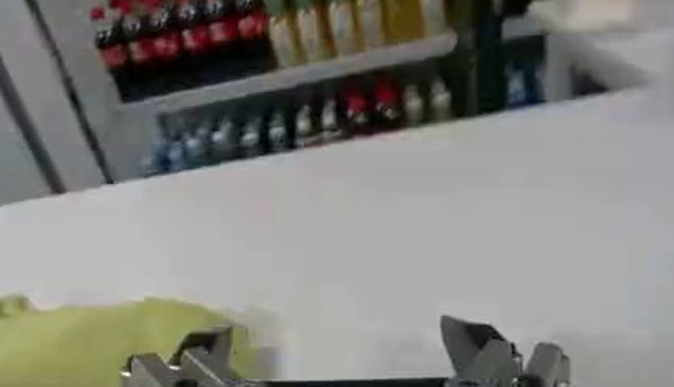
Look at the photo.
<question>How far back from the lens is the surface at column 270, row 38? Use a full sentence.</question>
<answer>From the viewpoint of this photo, the surface at column 270, row 38 is 4.3 ft away.</answer>
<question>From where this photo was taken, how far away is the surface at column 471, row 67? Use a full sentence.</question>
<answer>From where the picture was taken, the surface at column 471, row 67 is about 4.0 ft away.</answer>
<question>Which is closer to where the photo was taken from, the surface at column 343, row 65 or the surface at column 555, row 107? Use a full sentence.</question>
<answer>Looking at the surface at column 343, row 65 and the surface at column 555, row 107, what sits nearer the lens is the surface at column 555, row 107.</answer>
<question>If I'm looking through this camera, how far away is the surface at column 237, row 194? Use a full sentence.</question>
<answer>The surface at column 237, row 194 sits 1.8 ft from the camera.</answer>
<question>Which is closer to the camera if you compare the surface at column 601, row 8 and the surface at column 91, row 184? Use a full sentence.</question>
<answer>Depth-wise, of the surface at column 601, row 8 and the surface at column 91, row 184, the nearer is the surface at column 601, row 8.</answer>
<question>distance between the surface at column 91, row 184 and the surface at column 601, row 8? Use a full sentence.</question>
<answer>A straight line from the surface at column 91, row 184 to the surface at column 601, row 8 would be 6.2 ft long.</answer>
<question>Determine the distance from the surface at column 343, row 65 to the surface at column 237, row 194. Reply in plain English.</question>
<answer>Straight-line distance, the surface at column 343, row 65 to the surface at column 237, row 194: 2.6 ft.</answer>
